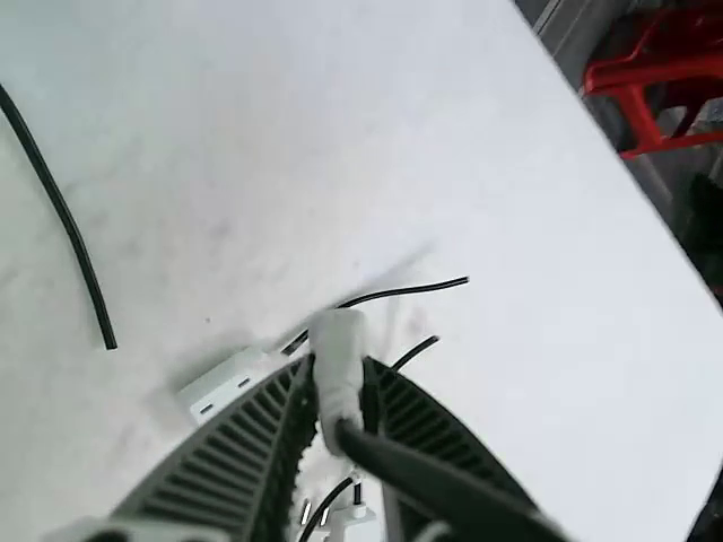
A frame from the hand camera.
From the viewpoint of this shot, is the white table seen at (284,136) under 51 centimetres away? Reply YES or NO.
YES.
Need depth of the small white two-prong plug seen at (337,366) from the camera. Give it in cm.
Depth: 11.7 centimetres.
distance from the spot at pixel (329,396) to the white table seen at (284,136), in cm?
roughly 21.4 centimetres
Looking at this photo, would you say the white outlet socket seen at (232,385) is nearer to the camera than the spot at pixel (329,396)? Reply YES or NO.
NO.
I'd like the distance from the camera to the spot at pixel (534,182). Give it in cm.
Estimated at 39.7 centimetres.
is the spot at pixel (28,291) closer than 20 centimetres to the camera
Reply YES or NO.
NO.
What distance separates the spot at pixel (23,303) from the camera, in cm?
I'd say 23.7 centimetres.
